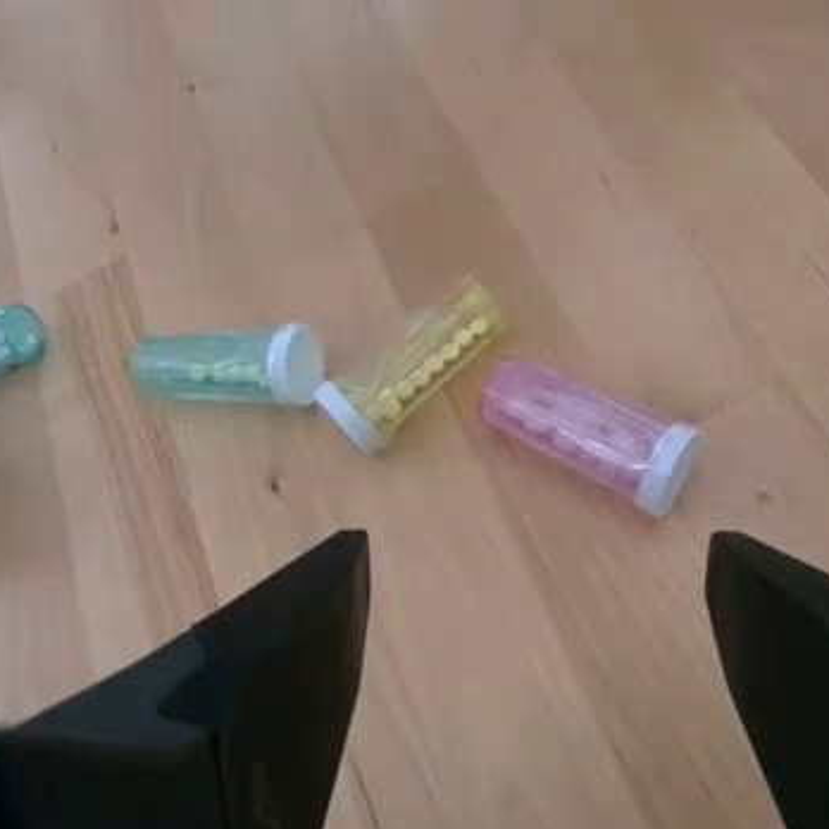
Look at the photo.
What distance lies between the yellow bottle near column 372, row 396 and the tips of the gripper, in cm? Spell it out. fourteen centimetres
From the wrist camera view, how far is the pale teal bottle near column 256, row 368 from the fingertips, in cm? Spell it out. seventeen centimetres
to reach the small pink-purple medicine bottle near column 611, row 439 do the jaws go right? yes
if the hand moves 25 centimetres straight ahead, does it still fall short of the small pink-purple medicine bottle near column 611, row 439 no
